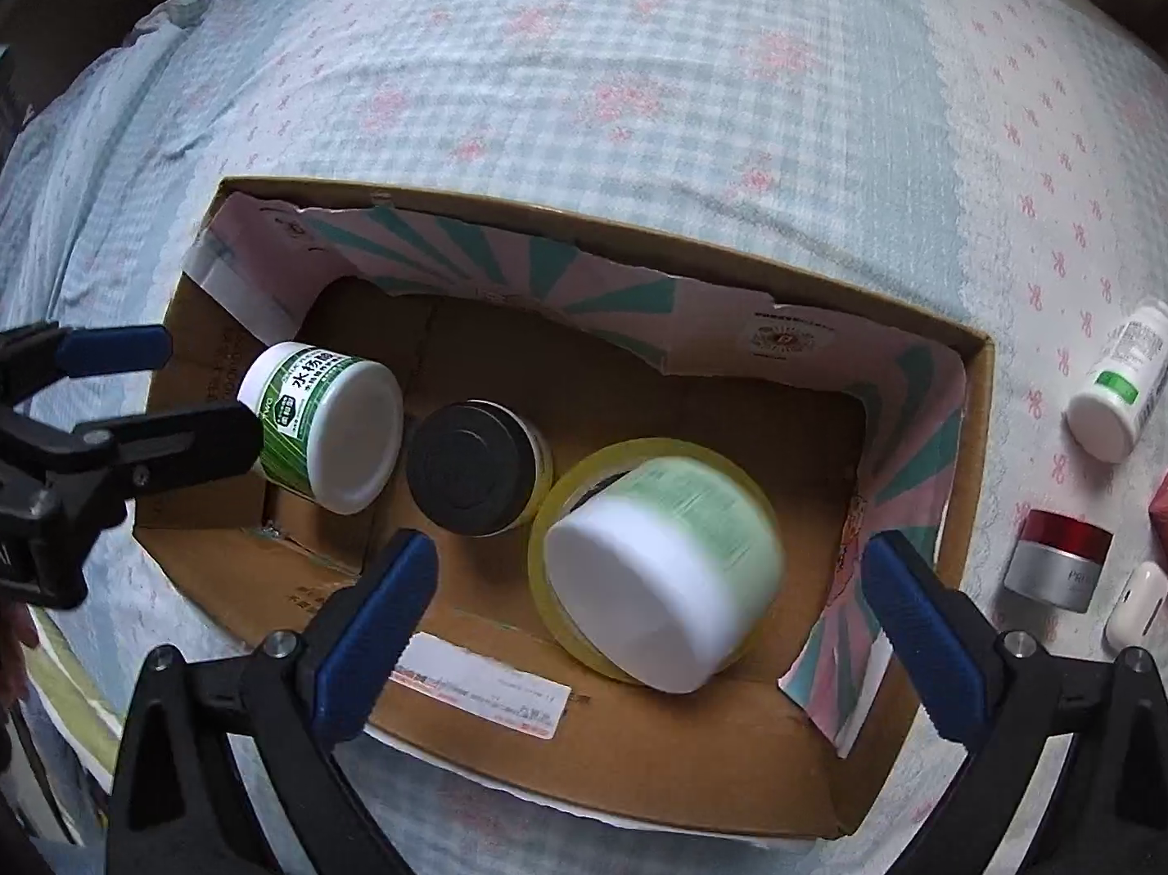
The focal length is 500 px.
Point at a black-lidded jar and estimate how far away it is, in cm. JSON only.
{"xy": [474, 468], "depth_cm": 17.5}
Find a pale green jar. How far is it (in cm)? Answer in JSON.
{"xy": [666, 570], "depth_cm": 12.7}
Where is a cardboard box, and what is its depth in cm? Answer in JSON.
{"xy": [969, 423], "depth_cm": 12.1}
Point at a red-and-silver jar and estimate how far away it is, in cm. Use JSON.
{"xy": [1055, 562], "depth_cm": 16.0}
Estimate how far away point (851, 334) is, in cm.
14.5
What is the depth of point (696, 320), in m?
0.160
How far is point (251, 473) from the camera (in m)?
0.202
